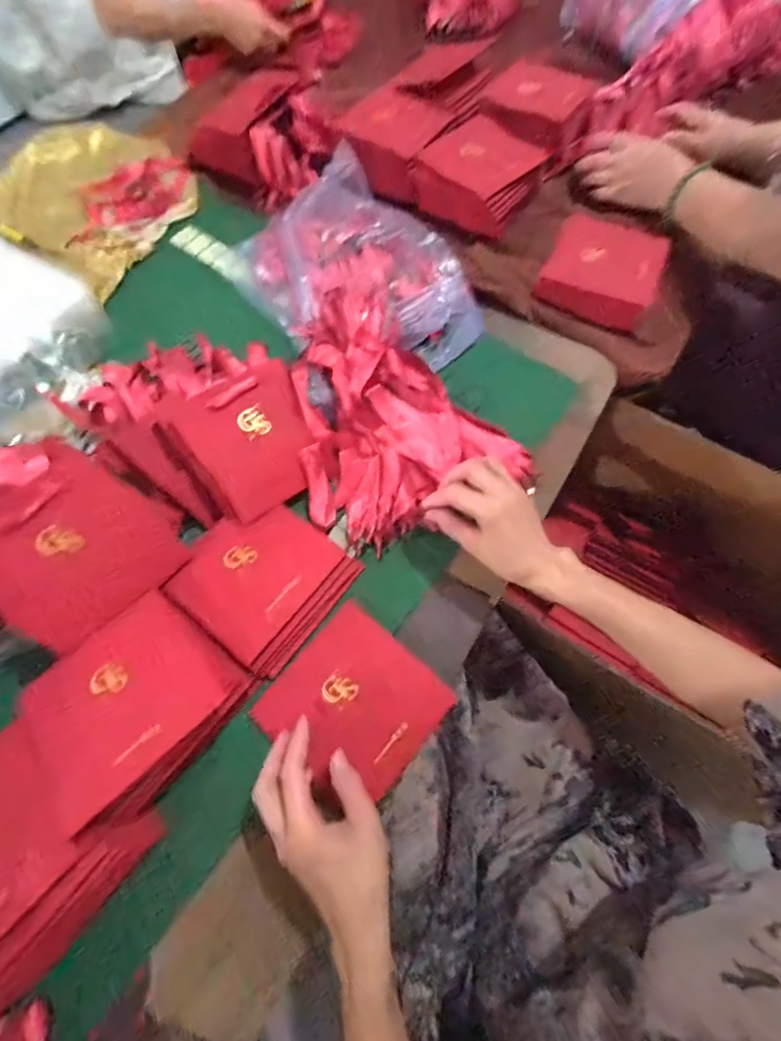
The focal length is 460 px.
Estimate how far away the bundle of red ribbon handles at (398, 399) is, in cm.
52.5
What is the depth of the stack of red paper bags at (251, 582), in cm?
46.4
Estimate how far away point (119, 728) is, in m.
0.38
